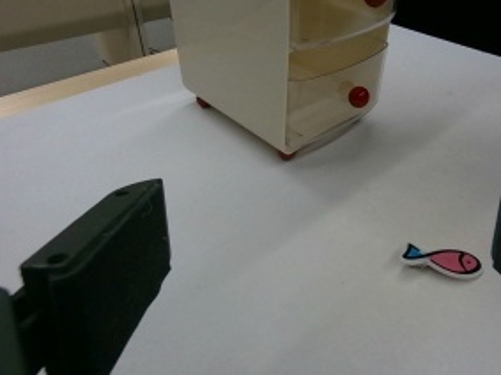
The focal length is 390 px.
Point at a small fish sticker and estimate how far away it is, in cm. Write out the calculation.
Pixel: (455, 262)
Edge pixels: (405, 251), (482, 270)
Size in pixels = √((482 − 405)² + (270 − 251)²) = 79 px
Real size ≈ 5.1 cm
Distance from the camera = focal length × real size ÷ size in pixels = 390 × 5.1 ÷ 79 = 25.2 cm
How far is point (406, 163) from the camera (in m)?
0.34
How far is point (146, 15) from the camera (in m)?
1.62
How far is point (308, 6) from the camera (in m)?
0.25
